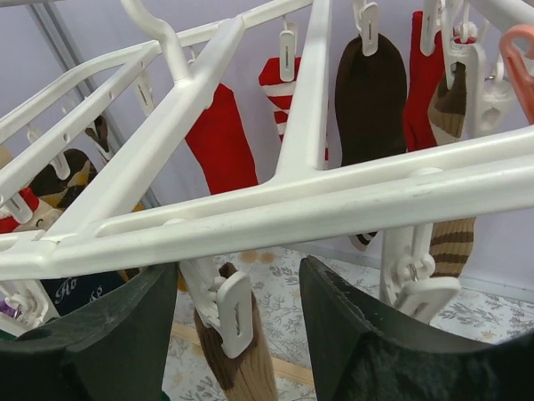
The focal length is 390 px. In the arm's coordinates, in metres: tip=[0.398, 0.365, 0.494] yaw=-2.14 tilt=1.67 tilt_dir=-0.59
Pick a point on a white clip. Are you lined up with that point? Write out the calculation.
White clip: pixel (287, 37)
Spot straight below the gripper: (237, 265)
Gap right in the picture ≈ 0.042 m
Gap up in the picture ≈ 0.269 m
Picture right, in the arm's axes = (cos(yaw), sin(yaw)) = (cos(-2.14), sin(-2.14)) = (-0.539, -0.842)
Picture up, in the arm's axes = (-sin(yaw), cos(yaw)) = (0.842, -0.539)
Move = gap right × picture right + gap up × picture up = 0.042 × (-0.539, -0.842) + 0.269 × (0.842, -0.539) = (0.204, -0.180) m
New position = tip + move = (0.398, 0.365) + (0.204, -0.180) = (0.602, 0.185) m
Distance to move = √(0.204² + (-0.180)²) = 0.272 m
Lined up (within 0.02 m)? 0.272 ≥ 0.02, so no
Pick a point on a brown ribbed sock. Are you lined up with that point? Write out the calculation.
Brown ribbed sock: pixel (360, 137)
Spot straight below the gripper: (237, 265)
Gap right in the picture ≈ 0.098 m
Gap up in the picture ≈ 0.247 m
Picture right, in the arm's axes = (cos(yaw), sin(yaw)) = (cos(-2.14), sin(-2.14)) = (-0.539, -0.842)
Picture up, in the arm's axes = (-sin(yaw), cos(yaw)) = (0.842, -0.539)
Move = gap right × picture right + gap up × picture up = 0.098 × (-0.539, -0.842) + 0.247 × (0.842, -0.539) = (0.155, -0.216) m
New position = tip + move = (0.398, 0.365) + (0.155, -0.216) = (0.553, 0.149) m
Distance to move = √(0.155² + (-0.216)²) = 0.266 m
Lined up (within 0.02 m)? 0.266 ≥ 0.02, so no
